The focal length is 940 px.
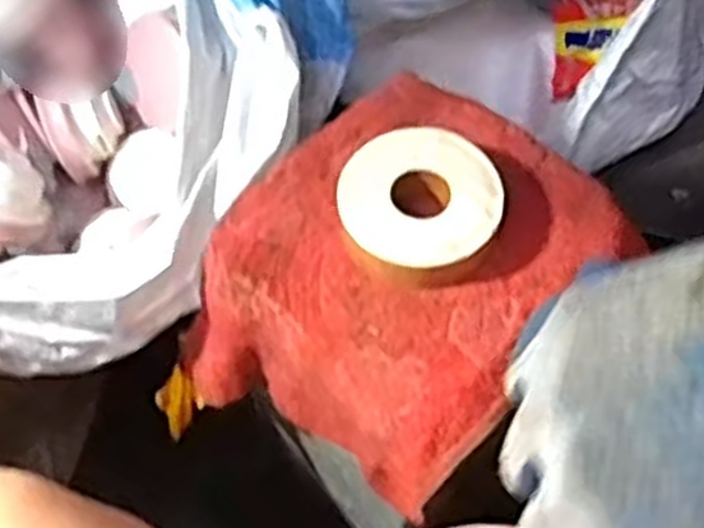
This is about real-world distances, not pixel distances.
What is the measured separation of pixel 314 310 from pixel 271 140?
14.1 cm

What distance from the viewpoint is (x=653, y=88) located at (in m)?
0.965

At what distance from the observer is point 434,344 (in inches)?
21.67

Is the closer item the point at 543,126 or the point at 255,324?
the point at 255,324

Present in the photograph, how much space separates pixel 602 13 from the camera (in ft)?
3.470

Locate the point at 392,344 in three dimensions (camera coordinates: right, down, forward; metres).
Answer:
(0.024, 0.048, 0.550)

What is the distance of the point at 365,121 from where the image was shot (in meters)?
0.634

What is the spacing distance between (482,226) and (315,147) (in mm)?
140

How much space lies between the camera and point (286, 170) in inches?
24.43

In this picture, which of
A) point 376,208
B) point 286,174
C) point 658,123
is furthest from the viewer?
point 658,123

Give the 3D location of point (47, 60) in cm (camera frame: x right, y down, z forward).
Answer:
(-21.8, -14.6, 67.9)

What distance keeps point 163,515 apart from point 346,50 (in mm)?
454

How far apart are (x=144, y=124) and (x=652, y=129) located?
1.864ft

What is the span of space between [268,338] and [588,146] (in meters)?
0.561

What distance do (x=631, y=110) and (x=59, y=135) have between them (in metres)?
0.597

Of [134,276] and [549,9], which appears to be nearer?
[134,276]

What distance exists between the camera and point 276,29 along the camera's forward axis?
0.670m

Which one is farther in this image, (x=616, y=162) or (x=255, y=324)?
(x=616, y=162)

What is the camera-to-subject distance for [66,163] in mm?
702

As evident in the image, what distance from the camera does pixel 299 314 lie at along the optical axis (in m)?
0.563

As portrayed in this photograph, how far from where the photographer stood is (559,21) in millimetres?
1106

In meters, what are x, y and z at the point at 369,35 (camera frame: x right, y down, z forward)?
(0.017, -0.227, 0.929)

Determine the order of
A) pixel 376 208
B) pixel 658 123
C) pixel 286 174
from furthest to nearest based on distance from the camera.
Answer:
pixel 658 123, pixel 286 174, pixel 376 208
